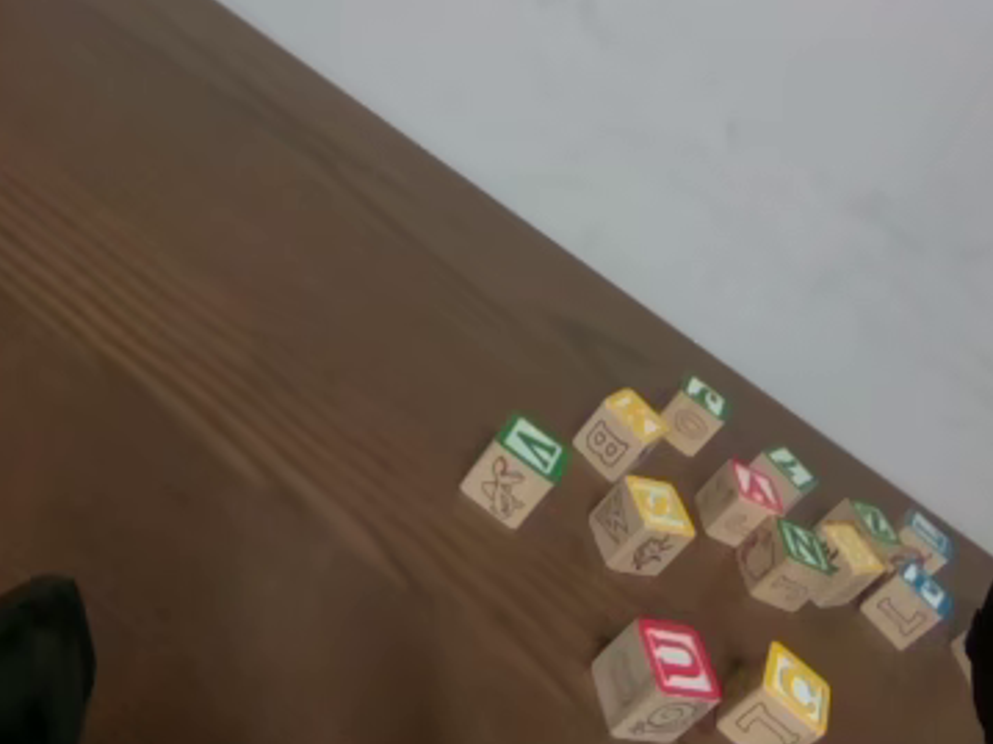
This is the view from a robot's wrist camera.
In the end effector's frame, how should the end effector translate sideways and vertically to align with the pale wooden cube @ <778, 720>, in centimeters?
9.7 right; 21.7 down
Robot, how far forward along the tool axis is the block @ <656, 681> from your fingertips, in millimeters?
152
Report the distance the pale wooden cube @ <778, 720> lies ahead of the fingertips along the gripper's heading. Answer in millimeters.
166
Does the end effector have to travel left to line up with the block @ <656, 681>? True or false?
false
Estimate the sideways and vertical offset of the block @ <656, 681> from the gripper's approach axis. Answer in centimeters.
4.6 right; 18.0 down
